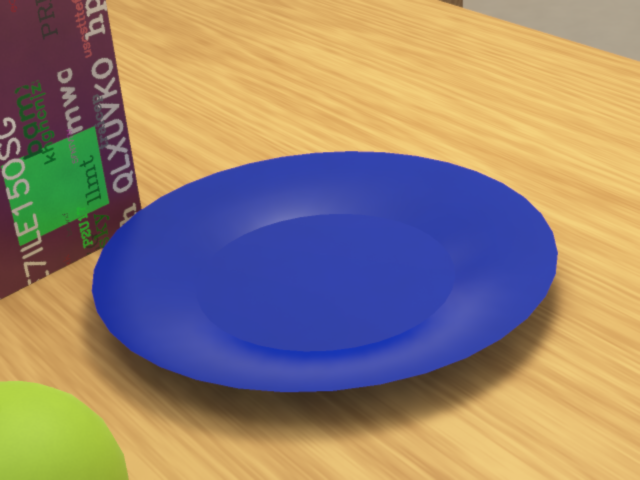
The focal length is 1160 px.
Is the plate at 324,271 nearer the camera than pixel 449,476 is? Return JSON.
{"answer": false}
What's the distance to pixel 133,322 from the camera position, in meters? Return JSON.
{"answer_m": 0.455}
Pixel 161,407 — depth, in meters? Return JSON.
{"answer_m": 0.430}
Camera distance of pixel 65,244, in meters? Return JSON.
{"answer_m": 0.521}
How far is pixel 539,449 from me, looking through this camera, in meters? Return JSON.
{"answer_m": 0.393}
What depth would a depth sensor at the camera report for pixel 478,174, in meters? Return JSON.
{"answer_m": 0.539}
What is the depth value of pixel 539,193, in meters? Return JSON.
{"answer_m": 0.552}
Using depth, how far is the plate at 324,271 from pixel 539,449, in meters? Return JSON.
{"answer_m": 0.139}
